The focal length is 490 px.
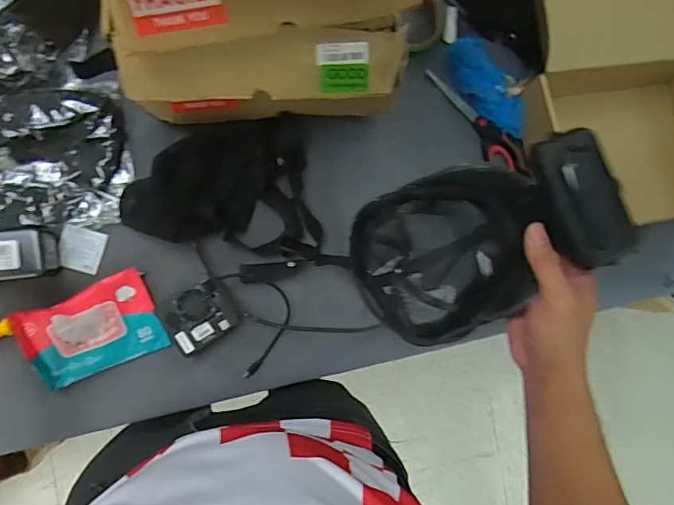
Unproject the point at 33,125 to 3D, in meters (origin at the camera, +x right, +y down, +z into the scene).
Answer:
(-0.343, -0.144, 0.551)

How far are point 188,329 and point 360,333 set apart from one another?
0.695 ft

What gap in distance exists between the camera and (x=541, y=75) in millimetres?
599

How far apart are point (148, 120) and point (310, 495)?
463 mm

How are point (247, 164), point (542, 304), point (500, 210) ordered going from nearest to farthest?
point (542, 304), point (500, 210), point (247, 164)

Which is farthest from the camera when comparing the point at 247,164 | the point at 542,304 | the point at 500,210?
the point at 247,164

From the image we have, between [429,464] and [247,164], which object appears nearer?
[247,164]

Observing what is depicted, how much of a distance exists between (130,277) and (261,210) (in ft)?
0.571

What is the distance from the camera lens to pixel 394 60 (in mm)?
485

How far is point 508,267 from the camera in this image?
1.433 feet

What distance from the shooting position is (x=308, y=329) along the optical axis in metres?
0.614

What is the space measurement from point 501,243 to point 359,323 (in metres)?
0.243

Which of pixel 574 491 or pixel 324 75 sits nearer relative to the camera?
pixel 574 491

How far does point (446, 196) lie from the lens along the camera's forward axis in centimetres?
44.7

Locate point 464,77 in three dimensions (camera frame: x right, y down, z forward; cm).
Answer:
(16.4, -22.5, 63.1)

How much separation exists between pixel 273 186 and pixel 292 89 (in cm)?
13.7

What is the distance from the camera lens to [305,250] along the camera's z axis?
598 millimetres

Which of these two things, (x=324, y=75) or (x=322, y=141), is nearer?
(x=324, y=75)

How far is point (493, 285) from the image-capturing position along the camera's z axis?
0.448 m

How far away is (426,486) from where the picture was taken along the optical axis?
56.52 inches

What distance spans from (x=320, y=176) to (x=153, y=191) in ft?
0.685

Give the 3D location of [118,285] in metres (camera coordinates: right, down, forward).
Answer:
(-0.257, 0.039, 0.575)

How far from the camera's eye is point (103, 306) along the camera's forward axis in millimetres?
556
